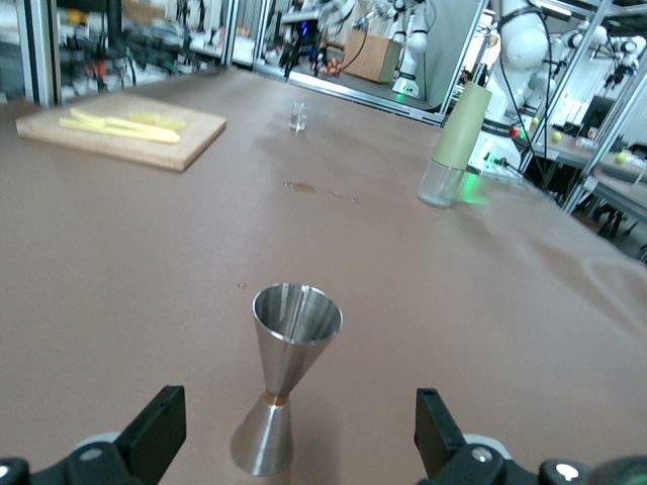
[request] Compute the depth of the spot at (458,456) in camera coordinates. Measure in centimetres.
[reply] approximately 10.4 centimetres
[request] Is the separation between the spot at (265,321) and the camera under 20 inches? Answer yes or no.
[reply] yes
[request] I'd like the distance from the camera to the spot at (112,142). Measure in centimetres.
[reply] approximately 59.7 centimetres
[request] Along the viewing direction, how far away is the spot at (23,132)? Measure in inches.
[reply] approximately 22.5 inches
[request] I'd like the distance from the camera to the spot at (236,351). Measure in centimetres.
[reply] approximately 32.3 centimetres
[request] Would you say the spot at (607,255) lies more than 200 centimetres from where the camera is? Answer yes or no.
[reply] no
